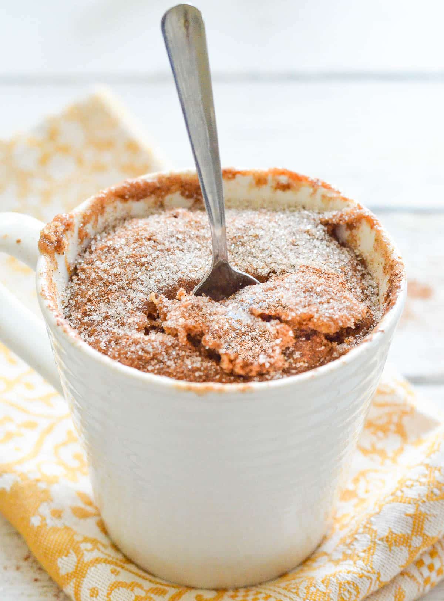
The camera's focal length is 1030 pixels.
The metal spoon appears at a camera distance of 27cm.
The estimated depth of the mug rim from the camera is 24cm.
As the crow flies, the mug rim at pixel (210, 385) to the metal spoon at pixel (202, 138) is 7cm.
